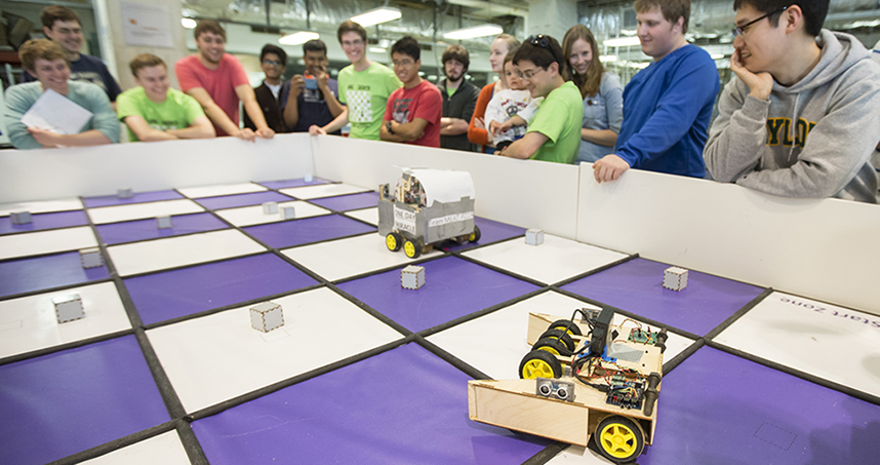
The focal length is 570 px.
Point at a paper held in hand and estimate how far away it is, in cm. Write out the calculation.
Position in the image: (56, 114)
Endpoints: (25, 113), (90, 118)
Apparent span = sqrt((90 - 25)^2 + (118 - 113)^2) = 65 px
Actual span: about 27.0 cm
Depth = focal length * actual span / apparent span = 570 * 27.0 / 65 = 236.8 cm
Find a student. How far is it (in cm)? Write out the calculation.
Position in the image: (593, 93)
Endpoints: (580, 25), (605, 154)
Apparent span = sqrt((605 - 580)^2 + (154 - 25)^2) = 131 px
Actual span: about 49.4 cm
Depth = focal length * actual span / apparent span = 570 * 49.4 / 131 = 214.9 cm
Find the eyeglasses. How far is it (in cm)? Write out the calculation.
Position in the image: (743, 28)
Endpoints: (733, 33), (787, 6)
Apparent span = sqrt((787 - 733)^2 + (33 - 6)^2) = 60 px
Actual span: about 14.3 cm
Depth = focal length * actual span / apparent span = 570 * 14.3 / 60 = 135.8 cm
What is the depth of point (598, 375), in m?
0.910
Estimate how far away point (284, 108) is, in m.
3.154
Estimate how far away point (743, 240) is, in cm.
140.0
